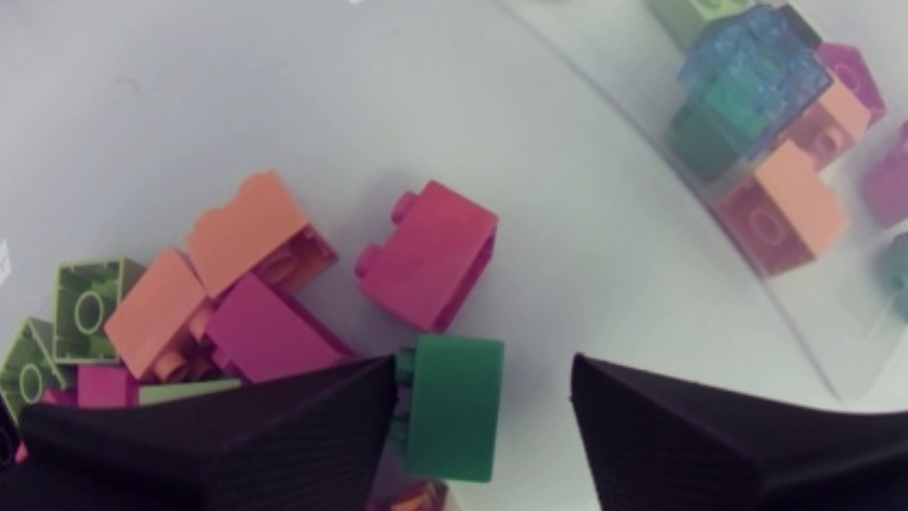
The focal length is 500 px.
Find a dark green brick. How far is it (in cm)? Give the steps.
Location: (452, 405)
Edge pixels: (411, 404), (497, 412)
Size in the image = sqrt((497 - 411)**2 + (412 - 404)**2) = 86 px
Actual size ~ 1.9 cm
Depth = focal length * actual size / size in the image = 500 * 1.9 / 86 = 11.0 cm
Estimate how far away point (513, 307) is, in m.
0.14
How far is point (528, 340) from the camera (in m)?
0.14
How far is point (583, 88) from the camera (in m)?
0.16
